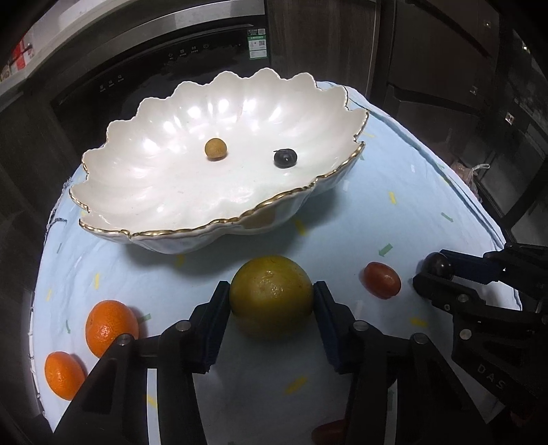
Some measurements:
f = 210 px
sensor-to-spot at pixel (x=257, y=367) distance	11 cm.
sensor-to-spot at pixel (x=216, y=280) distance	14 cm.
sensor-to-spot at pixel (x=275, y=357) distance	11 cm.
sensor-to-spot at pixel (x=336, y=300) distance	13 cm.
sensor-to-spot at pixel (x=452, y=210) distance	16 cm.
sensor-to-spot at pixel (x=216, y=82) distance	24 cm.
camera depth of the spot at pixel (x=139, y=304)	13 cm.
